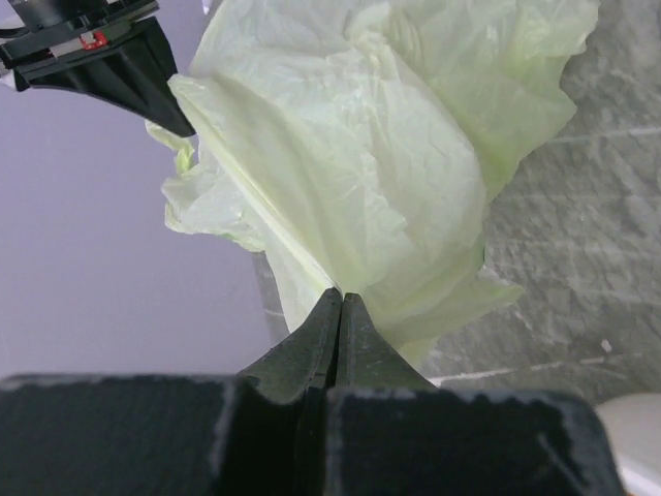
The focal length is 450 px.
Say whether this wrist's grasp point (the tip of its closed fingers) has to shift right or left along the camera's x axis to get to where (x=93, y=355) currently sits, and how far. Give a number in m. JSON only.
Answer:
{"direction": "left", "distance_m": 0.275}

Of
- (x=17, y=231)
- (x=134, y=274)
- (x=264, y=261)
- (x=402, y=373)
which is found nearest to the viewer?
(x=402, y=373)

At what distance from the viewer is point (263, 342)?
64.4 centimetres

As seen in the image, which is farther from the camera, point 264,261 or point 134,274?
point 264,261

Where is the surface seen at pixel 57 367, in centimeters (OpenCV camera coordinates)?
(-29.7, 13.0, 50.7)

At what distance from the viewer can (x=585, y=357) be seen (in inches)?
11.67

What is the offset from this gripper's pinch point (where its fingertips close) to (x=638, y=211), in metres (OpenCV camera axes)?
(0.187, -0.041, 0.114)

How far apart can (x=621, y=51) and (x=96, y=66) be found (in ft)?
1.183

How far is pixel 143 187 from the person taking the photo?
61.4 cm

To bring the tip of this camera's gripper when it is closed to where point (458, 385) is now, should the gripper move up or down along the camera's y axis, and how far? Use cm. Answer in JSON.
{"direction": "down", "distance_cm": 10.4}

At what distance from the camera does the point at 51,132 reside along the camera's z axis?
1.870ft

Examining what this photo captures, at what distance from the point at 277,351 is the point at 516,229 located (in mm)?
284

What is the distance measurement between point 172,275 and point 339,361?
555mm

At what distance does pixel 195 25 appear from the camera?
733 millimetres

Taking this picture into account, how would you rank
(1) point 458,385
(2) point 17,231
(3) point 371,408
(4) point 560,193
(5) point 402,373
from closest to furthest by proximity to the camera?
1. (3) point 371,408
2. (5) point 402,373
3. (4) point 560,193
4. (1) point 458,385
5. (2) point 17,231

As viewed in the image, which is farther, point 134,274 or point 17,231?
point 134,274

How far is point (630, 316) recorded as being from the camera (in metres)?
0.271

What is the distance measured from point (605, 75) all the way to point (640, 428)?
21.2cm

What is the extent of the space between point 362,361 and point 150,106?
1.096 ft

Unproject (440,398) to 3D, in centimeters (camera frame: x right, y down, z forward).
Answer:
(0.8, 1.1, 3.3)

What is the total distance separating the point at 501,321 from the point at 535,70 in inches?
7.68

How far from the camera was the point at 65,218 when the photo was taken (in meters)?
0.552

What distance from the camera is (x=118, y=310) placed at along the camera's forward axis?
55.5 cm

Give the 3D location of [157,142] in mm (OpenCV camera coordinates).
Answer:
(-240, -148, 642)

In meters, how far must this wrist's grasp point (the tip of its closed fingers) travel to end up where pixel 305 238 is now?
0.038

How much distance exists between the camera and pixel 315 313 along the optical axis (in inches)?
4.72

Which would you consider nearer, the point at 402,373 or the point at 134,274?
the point at 402,373
